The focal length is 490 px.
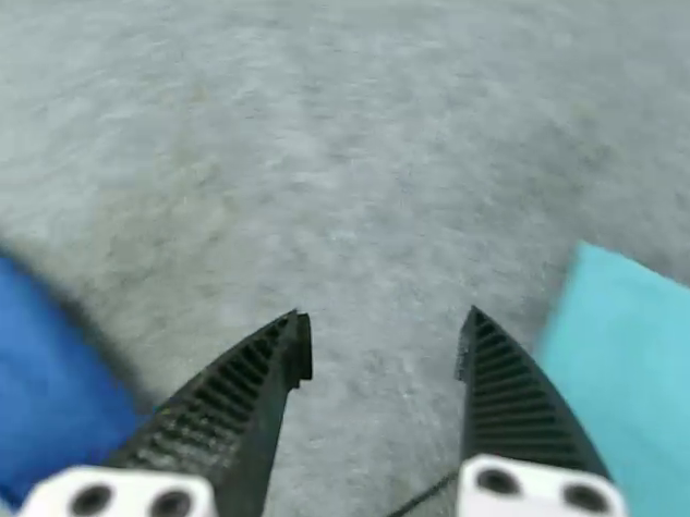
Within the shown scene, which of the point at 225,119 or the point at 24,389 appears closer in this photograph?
the point at 24,389

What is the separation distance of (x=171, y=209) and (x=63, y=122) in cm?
10.4

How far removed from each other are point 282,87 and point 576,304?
0.747ft

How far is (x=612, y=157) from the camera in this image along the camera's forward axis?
12.42 inches

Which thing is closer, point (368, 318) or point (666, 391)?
point (666, 391)

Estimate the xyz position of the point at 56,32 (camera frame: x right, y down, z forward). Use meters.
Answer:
(-0.210, -0.165, 0.355)

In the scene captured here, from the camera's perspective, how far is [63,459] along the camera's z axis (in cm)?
24.7

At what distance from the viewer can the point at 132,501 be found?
7.2cm

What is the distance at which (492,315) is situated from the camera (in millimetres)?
302

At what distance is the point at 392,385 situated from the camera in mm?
299

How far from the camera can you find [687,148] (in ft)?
1.045

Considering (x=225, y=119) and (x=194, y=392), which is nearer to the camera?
(x=194, y=392)

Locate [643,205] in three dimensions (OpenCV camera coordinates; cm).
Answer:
(18.4, -3.3, 30.9)

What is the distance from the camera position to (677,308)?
10.36 inches

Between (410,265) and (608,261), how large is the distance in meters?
0.109

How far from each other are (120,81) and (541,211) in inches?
11.68

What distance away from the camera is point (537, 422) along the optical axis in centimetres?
9.2

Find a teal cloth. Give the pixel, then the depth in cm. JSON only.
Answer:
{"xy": [617, 357], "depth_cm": 25.8}
